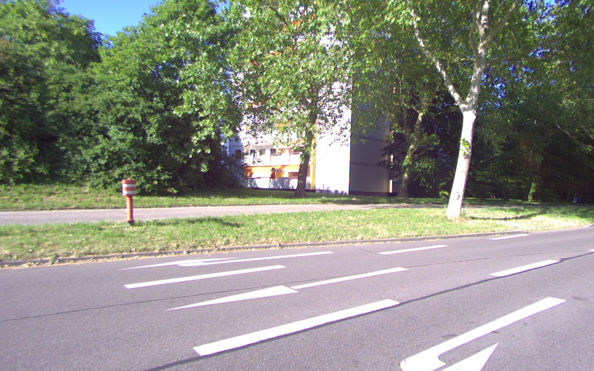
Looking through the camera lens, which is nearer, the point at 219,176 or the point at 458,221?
the point at 458,221

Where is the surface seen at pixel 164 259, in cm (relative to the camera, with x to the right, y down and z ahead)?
(-280, 153, 828)

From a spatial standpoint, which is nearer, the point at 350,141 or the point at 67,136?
the point at 67,136

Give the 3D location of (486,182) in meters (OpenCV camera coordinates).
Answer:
(17.50, -0.27, 34.17)

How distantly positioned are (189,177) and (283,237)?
33.2 ft

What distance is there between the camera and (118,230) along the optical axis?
1000 cm

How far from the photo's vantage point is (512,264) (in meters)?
8.03

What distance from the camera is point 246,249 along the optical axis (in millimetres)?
9556

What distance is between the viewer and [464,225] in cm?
1439

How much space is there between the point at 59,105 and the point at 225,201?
7.94m

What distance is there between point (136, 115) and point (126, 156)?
70.5 inches

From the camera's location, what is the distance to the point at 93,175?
16904 millimetres

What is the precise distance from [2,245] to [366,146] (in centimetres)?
3583

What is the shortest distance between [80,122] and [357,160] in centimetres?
2762

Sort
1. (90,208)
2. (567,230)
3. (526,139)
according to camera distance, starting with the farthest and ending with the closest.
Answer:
(526,139), (567,230), (90,208)

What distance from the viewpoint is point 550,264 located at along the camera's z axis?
8188 mm

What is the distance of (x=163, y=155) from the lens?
59.9 feet

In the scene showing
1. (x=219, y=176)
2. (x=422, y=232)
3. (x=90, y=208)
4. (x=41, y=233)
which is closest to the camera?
(x=41, y=233)

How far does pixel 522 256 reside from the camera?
29.8 ft

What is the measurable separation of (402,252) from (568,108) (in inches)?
1243

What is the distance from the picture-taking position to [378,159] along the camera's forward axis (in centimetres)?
4225

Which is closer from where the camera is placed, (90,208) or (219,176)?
(90,208)

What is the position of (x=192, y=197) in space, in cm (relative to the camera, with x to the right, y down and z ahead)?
(-480, 54, 1798)
